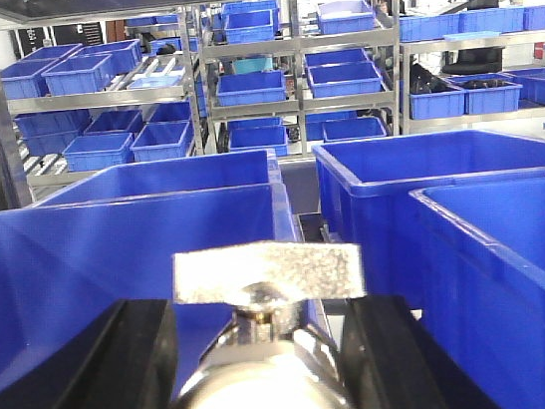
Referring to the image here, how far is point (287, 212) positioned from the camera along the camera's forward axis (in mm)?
531

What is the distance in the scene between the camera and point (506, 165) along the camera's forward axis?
0.892m

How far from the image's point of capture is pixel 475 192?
0.596m

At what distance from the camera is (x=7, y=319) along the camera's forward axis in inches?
22.72

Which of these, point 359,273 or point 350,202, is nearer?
point 359,273

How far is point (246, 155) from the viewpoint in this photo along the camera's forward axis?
1.061 m

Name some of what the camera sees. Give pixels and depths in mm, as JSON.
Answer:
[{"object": "valve", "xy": [267, 394], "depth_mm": 90}]

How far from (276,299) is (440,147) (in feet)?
2.559

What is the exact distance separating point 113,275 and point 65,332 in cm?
13.3

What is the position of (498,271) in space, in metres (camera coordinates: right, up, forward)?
(0.162, -0.048, 0.365)

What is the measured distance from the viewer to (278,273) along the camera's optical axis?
0.114 m

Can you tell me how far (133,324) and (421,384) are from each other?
5.7 cm

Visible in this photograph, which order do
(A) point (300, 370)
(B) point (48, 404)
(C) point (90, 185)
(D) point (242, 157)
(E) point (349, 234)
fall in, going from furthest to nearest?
(D) point (242, 157) → (C) point (90, 185) → (E) point (349, 234) → (A) point (300, 370) → (B) point (48, 404)

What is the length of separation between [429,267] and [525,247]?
186 millimetres

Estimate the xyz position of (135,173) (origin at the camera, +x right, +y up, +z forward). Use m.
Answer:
(-0.318, 0.072, 1.118)

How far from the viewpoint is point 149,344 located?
9.6cm

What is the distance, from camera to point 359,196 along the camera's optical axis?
570mm

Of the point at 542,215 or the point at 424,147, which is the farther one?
the point at 424,147
